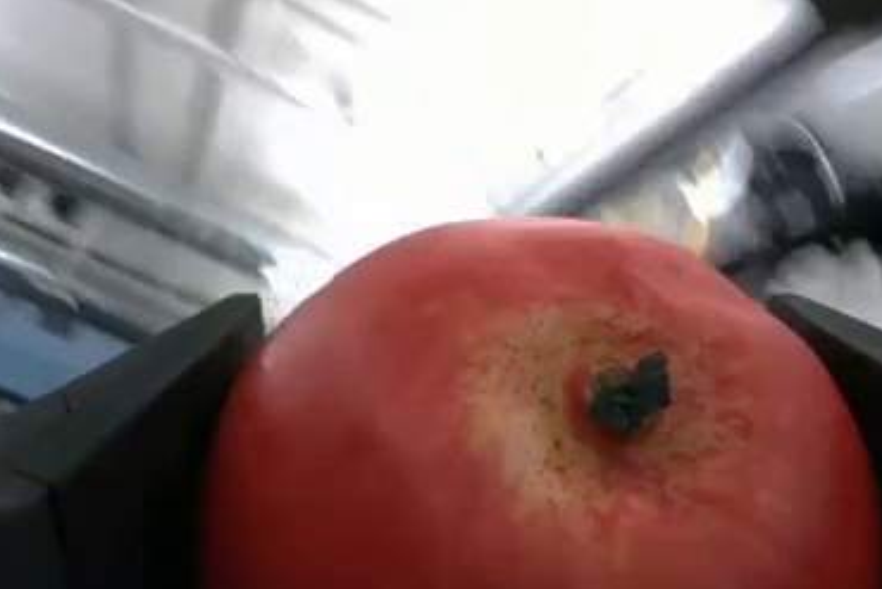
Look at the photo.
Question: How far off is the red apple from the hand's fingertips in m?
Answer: 0.041

